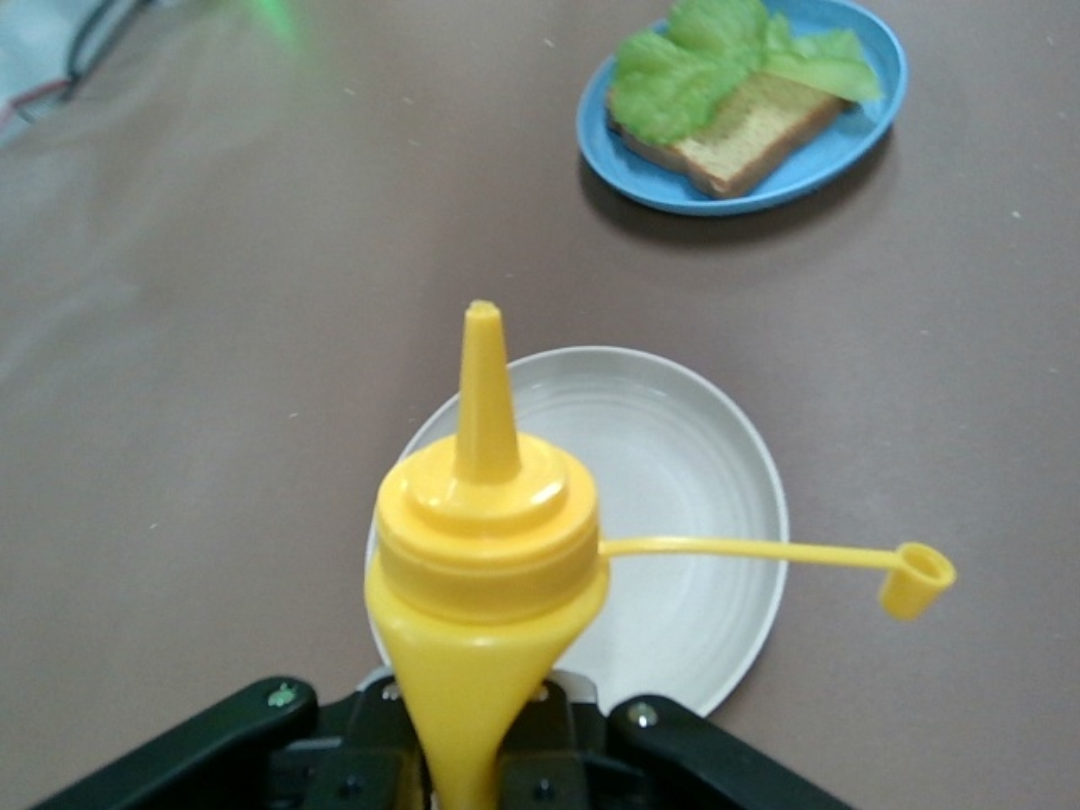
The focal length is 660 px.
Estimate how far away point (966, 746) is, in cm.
23.8
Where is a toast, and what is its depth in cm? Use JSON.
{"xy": [770, 113], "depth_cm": 39.5}
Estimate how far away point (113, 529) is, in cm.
42.0
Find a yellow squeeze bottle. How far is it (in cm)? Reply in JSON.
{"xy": [485, 583], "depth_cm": 9.5}
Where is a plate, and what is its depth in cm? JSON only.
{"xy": [662, 189], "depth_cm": 41.0}
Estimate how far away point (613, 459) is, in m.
0.33
